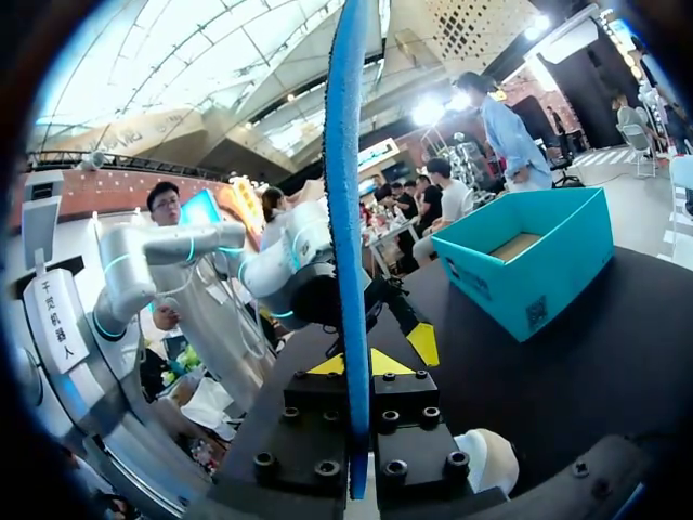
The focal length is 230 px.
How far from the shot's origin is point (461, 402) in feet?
0.828

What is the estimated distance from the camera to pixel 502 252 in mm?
557

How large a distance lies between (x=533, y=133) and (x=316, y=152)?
652.2cm

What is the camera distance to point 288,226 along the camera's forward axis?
0.416 meters

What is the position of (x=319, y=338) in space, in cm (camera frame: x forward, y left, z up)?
(73.7, 14.4, -24.4)

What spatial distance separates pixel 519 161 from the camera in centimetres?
84.9

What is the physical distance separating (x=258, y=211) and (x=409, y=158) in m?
4.665

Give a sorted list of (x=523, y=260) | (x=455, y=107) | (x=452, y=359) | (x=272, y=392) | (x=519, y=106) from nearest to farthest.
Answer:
1. (x=523, y=260)
2. (x=452, y=359)
3. (x=272, y=392)
4. (x=519, y=106)
5. (x=455, y=107)

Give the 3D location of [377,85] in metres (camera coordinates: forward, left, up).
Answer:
(4.935, -0.423, 5.125)

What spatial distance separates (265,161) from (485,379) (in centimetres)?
726.6

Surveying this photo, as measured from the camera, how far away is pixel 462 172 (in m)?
4.105

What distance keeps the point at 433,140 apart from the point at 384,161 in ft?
5.544

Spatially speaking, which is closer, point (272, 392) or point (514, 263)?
point (514, 263)

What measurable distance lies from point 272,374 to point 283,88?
19.997ft

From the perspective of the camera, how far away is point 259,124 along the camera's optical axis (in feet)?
15.661

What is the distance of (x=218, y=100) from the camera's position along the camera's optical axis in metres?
3.418

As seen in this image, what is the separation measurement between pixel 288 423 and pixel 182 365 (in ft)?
7.221

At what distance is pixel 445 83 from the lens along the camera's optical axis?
4.709 m

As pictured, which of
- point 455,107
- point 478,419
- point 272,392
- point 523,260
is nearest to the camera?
point 478,419

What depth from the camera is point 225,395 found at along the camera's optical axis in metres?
1.304

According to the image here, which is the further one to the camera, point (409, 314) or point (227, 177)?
point (227, 177)

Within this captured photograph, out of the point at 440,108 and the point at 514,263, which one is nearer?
the point at 514,263

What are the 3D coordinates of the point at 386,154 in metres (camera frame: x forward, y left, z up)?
(6.511, -0.740, 3.509)
